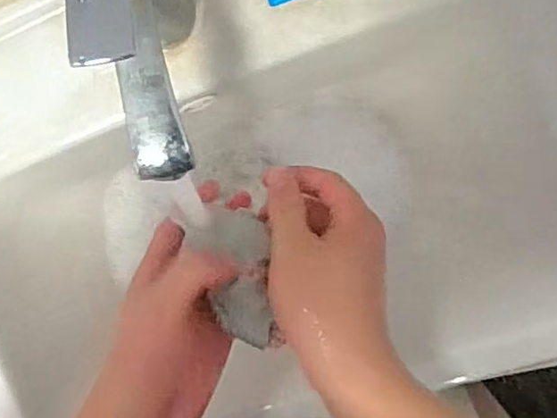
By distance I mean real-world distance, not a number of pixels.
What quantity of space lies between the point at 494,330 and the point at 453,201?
0.093m

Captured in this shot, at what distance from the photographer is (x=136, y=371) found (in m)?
0.311

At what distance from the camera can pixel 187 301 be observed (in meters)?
0.321

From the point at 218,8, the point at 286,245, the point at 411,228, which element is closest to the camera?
the point at 286,245

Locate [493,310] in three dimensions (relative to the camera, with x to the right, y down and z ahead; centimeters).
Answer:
(14.4, 6.9, 44.4)

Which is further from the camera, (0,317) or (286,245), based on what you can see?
(0,317)

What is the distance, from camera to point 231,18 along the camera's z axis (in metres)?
0.386

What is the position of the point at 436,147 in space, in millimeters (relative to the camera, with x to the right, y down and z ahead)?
(114, -46, 468)

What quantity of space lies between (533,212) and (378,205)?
109 millimetres

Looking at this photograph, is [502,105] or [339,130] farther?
[339,130]

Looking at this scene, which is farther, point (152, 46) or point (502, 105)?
point (502, 105)

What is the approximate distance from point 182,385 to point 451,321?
0.706 feet

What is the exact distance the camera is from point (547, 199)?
427 millimetres

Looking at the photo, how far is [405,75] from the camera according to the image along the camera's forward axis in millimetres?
470

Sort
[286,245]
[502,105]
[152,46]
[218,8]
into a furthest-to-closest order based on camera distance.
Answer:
[502,105] → [218,8] → [286,245] → [152,46]

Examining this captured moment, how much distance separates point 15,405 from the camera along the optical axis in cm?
43.8

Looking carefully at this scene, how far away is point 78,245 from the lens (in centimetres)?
48.4

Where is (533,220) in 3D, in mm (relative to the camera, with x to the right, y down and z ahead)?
(167, 6, 433)

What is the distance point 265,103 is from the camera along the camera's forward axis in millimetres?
489

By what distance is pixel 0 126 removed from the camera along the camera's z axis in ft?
1.359

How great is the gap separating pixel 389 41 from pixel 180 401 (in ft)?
0.989

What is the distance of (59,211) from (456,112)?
12.22 inches
